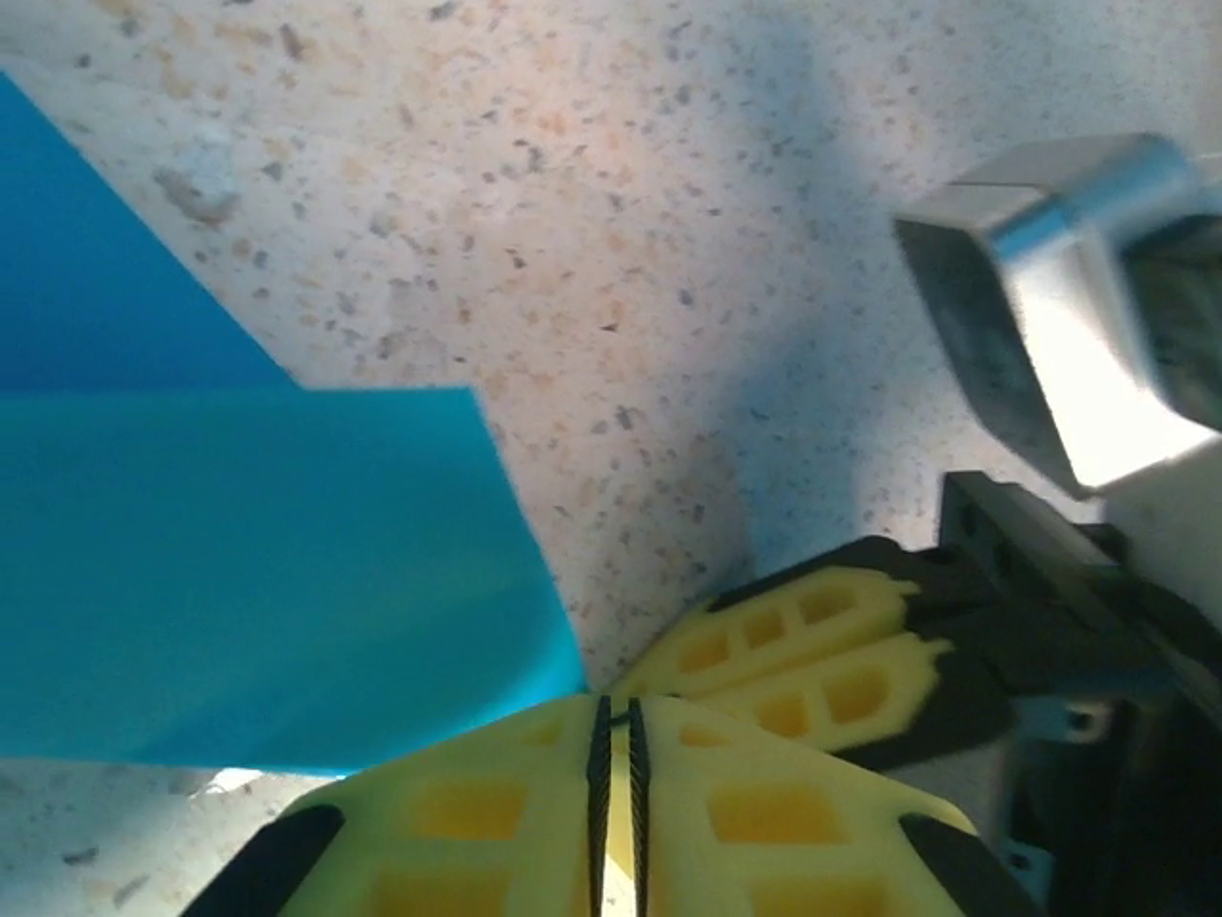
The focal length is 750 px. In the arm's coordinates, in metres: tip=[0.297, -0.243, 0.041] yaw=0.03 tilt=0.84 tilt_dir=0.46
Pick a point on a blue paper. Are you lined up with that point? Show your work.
Blue paper: at (273, 581)
Going straight down, the gripper lands at: (479, 656)
Gap right in the picture ~ -0.029 m
Gap up in the picture ~ 0.019 m
Picture right, in the arm's axes = (cos(yaw), sin(yaw)) = (cos(0.03), sin(0.03)) = (1.000, 0.030)
Picture up, in the arm's axes = (-sin(yaw), cos(yaw)) = (-0.030, 1.000)
Move = gap right * picture right + gap up * picture up = -0.029 * (1.000, 0.030) + 0.019 * (-0.030, 1.000) = (-0.030, 0.018) m
New position = tip + move = (0.297, -0.243) + (-0.030, 0.018) = (0.267, -0.225) m
Distance to move = sqrt((-0.030)**2 + 0.018**2) = 0.035 m
Lined up (within 0.02 m)? 0.035 >= 0.02, so no
